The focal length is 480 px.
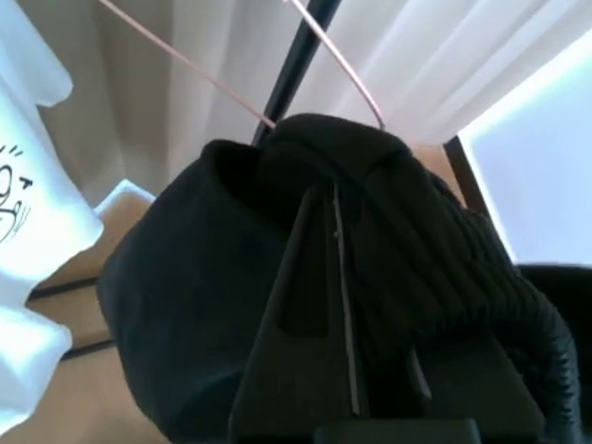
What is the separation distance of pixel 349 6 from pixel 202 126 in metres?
0.440

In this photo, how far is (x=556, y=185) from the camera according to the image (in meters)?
1.240

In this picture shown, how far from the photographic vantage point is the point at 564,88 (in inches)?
46.35

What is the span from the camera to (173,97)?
0.915 metres

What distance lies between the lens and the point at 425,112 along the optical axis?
1.274 meters

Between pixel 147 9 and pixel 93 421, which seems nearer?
pixel 147 9

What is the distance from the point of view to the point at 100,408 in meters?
1.155

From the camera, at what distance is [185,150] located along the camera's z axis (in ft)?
3.778

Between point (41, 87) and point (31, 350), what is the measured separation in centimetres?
37.8

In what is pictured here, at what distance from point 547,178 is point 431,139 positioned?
1.213 feet

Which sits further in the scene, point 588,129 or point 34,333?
point 588,129

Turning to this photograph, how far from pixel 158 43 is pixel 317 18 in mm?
496

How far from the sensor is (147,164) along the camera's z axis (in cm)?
118.7

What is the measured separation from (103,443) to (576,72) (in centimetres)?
145.2

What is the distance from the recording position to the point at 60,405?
1131 millimetres

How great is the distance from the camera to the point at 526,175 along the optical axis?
4.358ft

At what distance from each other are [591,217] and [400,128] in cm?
55.1

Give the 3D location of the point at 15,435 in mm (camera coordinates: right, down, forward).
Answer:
(-615, 471, 1079)

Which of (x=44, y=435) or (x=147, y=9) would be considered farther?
(x=44, y=435)

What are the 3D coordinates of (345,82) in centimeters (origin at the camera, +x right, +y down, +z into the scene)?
(11.2, -31.2, 105.1)

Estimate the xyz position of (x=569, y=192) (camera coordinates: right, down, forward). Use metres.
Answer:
(0.722, -0.078, 1.210)
